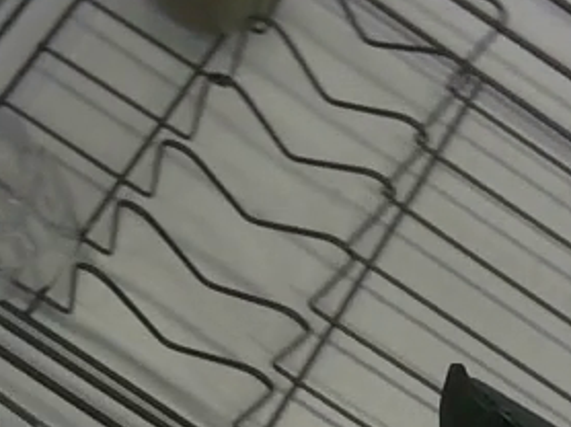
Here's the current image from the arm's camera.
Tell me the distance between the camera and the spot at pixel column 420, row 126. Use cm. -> 39.6 cm.
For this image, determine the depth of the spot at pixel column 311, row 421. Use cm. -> 34.9 cm.
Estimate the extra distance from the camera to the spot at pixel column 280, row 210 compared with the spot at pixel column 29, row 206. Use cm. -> 10.2 cm.
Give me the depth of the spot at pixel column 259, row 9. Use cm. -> 35.5 cm.
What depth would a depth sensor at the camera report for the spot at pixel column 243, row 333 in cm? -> 35.6 cm.
